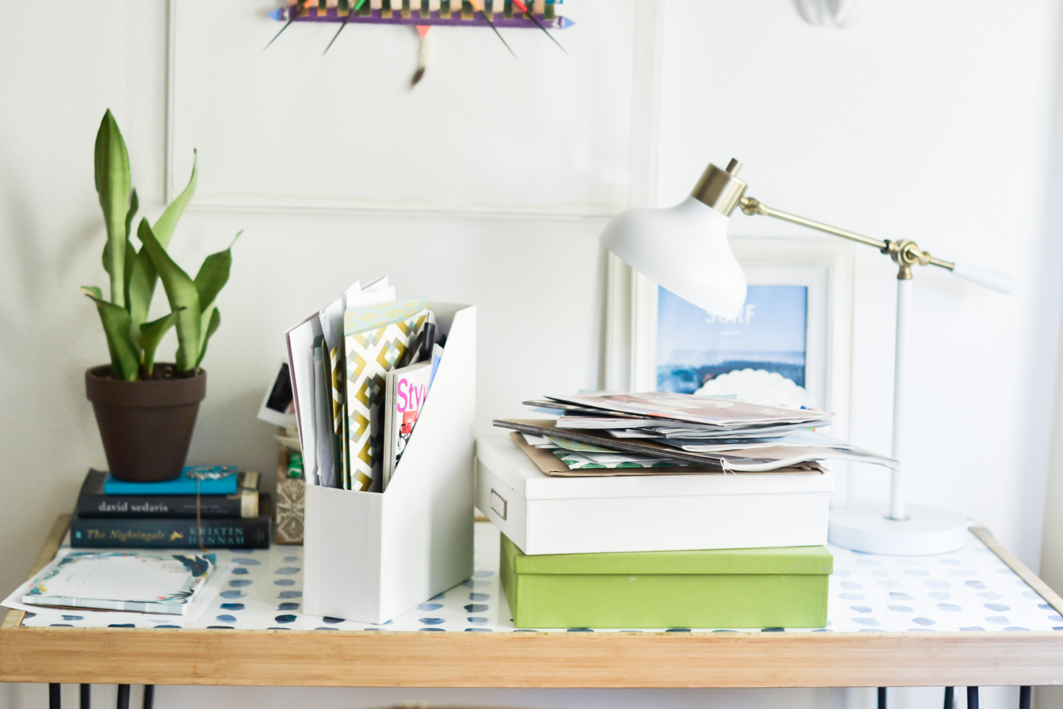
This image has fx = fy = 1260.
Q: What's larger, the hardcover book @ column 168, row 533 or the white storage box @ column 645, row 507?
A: The white storage box.
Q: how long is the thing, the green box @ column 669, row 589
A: 0.33 m.
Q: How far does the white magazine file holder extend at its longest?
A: 0.35 m.
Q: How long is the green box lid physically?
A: 0.33 m.
